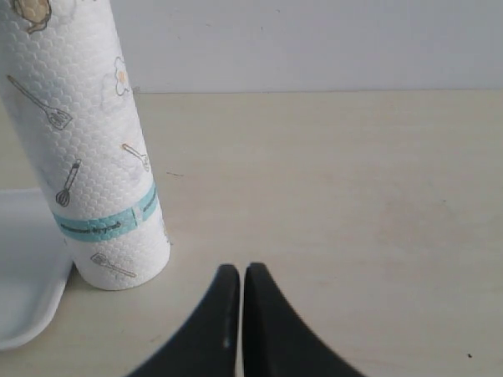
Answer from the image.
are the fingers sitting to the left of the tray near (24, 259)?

no

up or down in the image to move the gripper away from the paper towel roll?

down

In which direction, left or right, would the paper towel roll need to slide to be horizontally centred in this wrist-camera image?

right

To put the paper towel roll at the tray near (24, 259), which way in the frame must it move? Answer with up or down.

down

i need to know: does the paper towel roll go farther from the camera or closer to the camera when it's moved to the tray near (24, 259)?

farther

